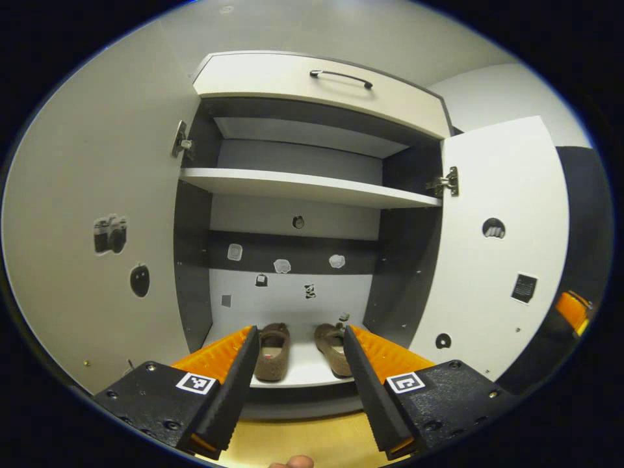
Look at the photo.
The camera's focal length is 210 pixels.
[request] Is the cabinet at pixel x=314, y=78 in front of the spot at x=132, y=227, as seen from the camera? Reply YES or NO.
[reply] NO.
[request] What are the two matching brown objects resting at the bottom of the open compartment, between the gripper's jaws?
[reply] They are a pair of brown shoes.
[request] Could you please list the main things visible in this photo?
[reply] The photo shows an open cabinet with two doors, a shelf, a drawer with a dark handle, several stickers, a pair of brown shoes, a black and orange gripper, and part of a fingertip at the bottom edge.
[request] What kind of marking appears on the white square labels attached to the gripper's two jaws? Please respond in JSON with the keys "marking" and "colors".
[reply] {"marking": "square fiducial-style marker pattern", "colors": ["black", "white"]}
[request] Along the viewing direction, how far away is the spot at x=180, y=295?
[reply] Roughly 29.8 cm.
